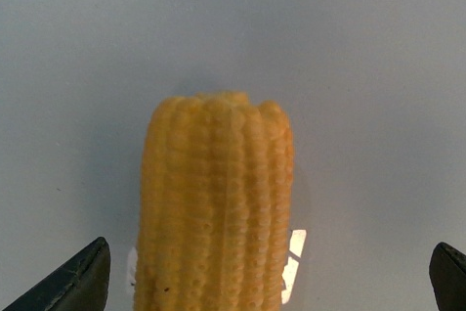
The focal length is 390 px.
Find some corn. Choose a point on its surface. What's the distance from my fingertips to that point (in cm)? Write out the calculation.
Where the fingertips would meet: at (268, 254), depth ~ 10.0 cm
Corn: at (219, 152), depth ~ 11.1 cm
Forward = object depth - fingertip depth = 11.1 - 10.0 = 1.1 cm
Right of the fingertips ~ -1.3 cm
Down from the fingertips ~ -2.7 cm
Total distance = sqrt(forward**2 + right**2 + down**2) = sqrt(1.1**2 + (-1.3)**2 + (-2.7)**2) = 3.2 cm
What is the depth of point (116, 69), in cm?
15.8
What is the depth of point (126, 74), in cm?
15.8
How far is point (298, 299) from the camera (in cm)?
16.5
